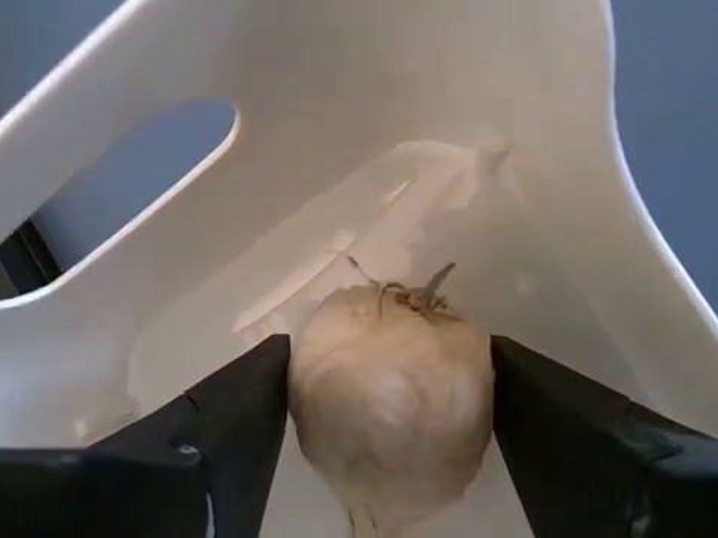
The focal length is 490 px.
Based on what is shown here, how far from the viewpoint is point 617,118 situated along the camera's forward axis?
4.66 inches

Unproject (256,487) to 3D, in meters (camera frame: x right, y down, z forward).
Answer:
(-0.018, 0.039, 0.084)

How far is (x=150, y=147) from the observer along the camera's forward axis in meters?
0.143

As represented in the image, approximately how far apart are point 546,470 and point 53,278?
0.152 meters

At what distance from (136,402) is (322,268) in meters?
0.072

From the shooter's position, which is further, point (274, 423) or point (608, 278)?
point (608, 278)

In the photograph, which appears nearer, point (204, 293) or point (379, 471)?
point (379, 471)

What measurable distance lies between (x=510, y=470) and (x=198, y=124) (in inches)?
4.71

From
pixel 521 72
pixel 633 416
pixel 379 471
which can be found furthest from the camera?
pixel 521 72

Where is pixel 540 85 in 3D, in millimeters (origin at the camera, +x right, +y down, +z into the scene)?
(42, -43, 115)

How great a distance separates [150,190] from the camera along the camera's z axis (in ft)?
0.471

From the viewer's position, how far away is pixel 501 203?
0.122 meters

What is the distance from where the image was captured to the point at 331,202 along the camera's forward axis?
12.9 cm

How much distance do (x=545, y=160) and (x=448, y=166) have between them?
0.89 inches

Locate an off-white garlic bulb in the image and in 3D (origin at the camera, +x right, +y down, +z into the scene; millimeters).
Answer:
(392, 392), at (6, 23, 89)

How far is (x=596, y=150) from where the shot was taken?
4.49 inches

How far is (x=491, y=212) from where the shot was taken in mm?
122

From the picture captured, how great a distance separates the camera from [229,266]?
0.135 m
